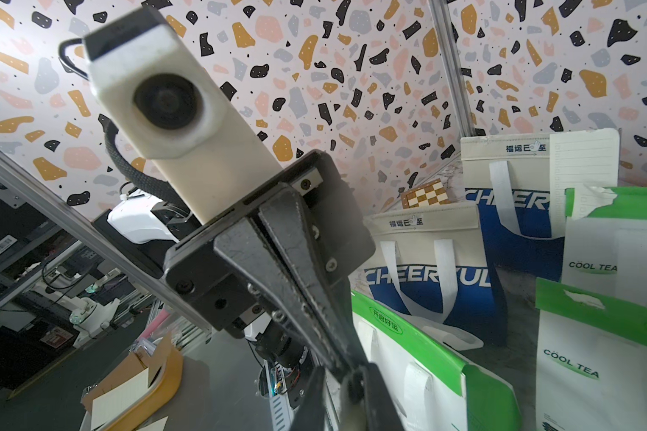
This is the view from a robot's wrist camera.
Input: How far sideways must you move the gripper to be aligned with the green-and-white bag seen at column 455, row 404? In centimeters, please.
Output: 9.6 centimeters right
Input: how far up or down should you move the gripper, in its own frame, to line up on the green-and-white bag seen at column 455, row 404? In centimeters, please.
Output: 16.7 centimeters down
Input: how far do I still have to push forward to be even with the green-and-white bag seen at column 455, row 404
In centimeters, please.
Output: 9.7 centimeters
